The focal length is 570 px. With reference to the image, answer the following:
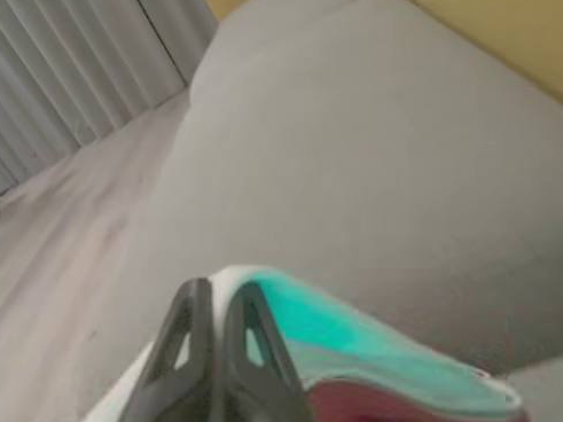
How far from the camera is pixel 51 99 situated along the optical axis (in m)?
3.71

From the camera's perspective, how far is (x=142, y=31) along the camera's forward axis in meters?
3.57

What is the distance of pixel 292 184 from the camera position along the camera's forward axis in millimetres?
636

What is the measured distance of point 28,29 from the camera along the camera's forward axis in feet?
11.51

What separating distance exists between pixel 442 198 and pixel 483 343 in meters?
0.12

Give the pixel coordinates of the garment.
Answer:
(349, 353)

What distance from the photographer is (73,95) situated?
3719 mm

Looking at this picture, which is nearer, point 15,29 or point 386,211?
point 386,211

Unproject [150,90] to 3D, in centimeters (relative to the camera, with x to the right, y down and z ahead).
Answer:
(-86.9, -80.3, 372.9)

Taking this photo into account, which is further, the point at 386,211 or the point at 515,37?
the point at 515,37

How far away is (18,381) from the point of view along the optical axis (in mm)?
1383

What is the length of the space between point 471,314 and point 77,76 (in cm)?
367.6

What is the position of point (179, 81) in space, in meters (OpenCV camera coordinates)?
(-0.672, -0.844, 3.709)

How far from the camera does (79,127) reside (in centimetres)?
381.8

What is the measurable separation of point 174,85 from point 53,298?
2.25 meters

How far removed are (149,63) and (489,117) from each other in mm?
3362

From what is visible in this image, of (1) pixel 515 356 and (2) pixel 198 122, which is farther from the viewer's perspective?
(2) pixel 198 122

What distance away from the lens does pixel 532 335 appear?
43.2cm
